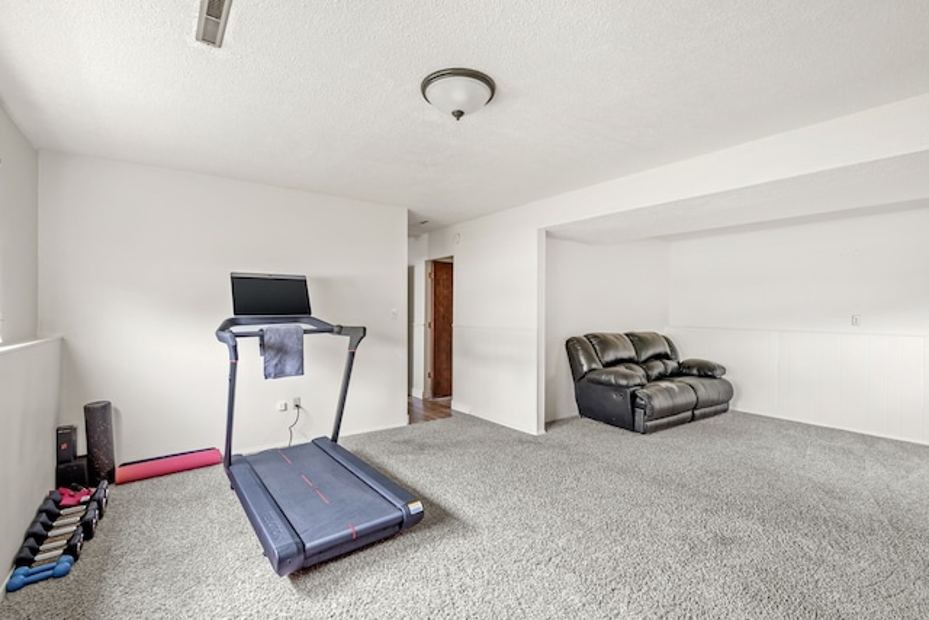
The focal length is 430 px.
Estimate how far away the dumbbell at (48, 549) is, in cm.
217.2
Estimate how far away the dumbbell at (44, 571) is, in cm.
202.3
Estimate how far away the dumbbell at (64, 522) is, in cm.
236.1
